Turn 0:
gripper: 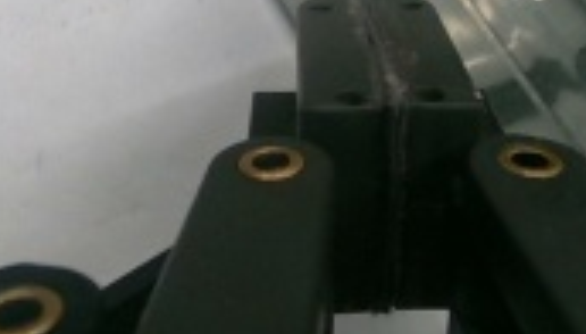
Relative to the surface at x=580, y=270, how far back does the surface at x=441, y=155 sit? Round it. Roughly 2 centimetres.
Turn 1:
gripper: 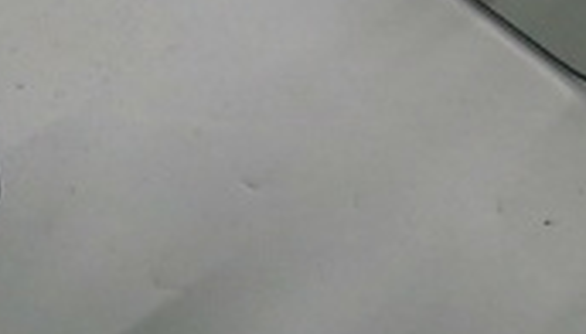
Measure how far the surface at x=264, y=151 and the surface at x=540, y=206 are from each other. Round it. Roughly 5 centimetres.
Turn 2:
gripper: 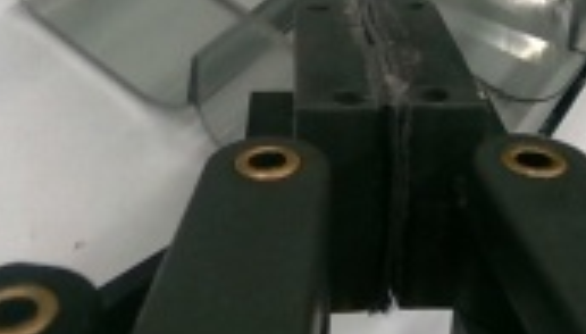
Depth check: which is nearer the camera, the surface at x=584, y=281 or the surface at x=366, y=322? The surface at x=584, y=281.
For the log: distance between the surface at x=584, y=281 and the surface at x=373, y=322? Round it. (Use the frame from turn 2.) Roughly 9 centimetres.
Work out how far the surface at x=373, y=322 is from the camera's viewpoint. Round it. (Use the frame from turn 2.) Roughly 15 centimetres.
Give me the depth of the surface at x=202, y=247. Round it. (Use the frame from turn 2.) Roughly 7 centimetres.
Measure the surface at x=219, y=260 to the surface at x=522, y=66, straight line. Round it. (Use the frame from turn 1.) Roughly 8 centimetres.
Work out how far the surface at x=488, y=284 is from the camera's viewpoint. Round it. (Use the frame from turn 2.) Roughly 8 centimetres.
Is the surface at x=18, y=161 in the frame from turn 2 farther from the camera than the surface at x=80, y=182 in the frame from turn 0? Yep.
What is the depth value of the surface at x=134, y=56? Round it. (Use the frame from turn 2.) Roughly 16 centimetres.
